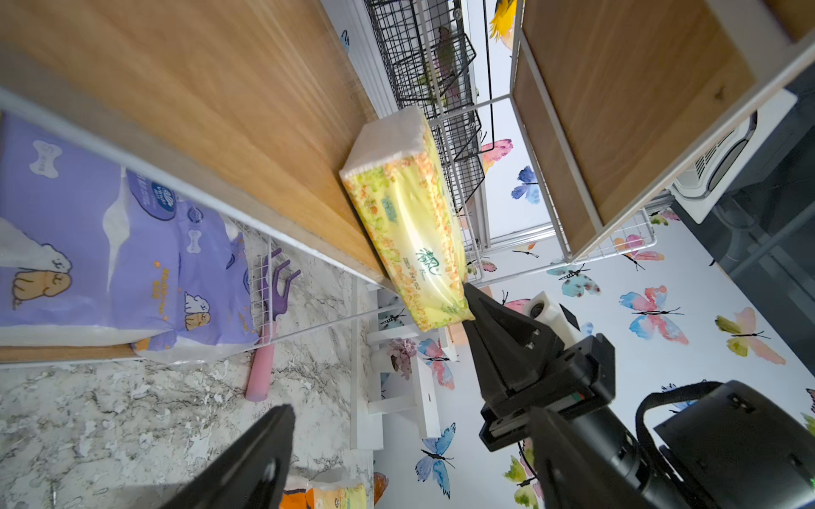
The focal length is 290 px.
Getting the TCP in line with the yellow-green tissue pack takes 0 in left and 2 in up.
Along the tool axis, the yellow-green tissue pack sits beyond the tool tip by 3 in.
